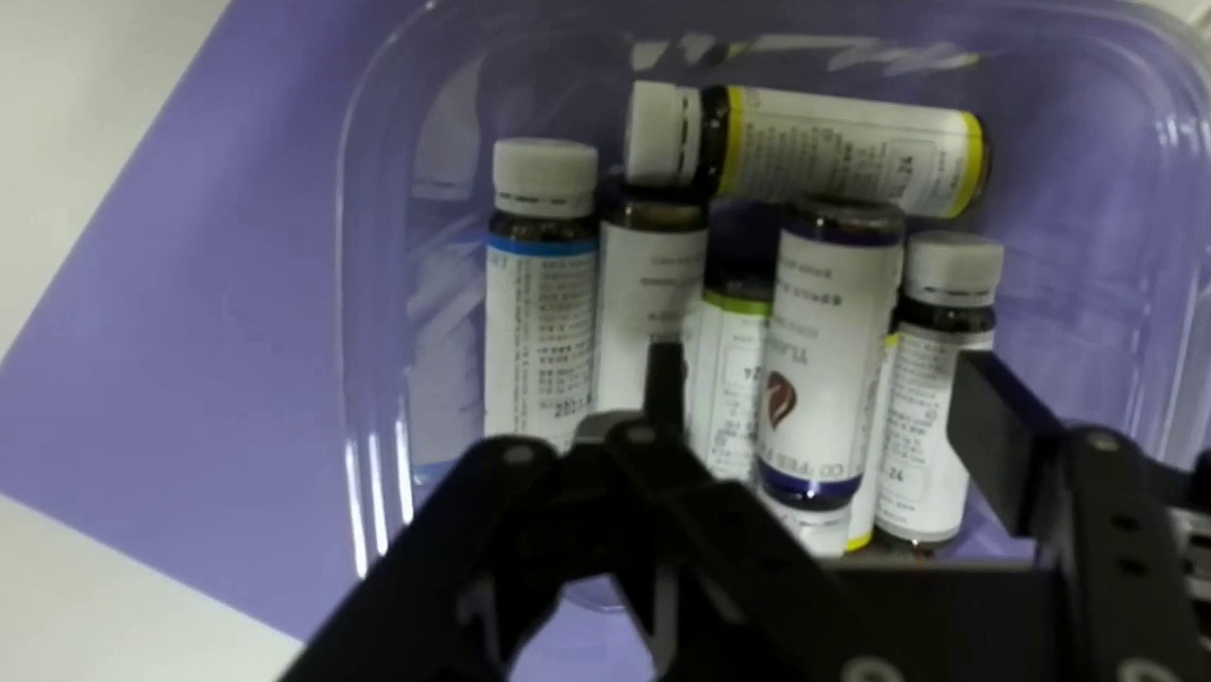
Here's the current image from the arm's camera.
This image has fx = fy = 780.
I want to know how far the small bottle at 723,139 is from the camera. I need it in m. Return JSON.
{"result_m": 0.157}
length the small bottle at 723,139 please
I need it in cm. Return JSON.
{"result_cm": 7.7}
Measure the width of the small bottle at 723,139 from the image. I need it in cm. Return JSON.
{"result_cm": 2.0}
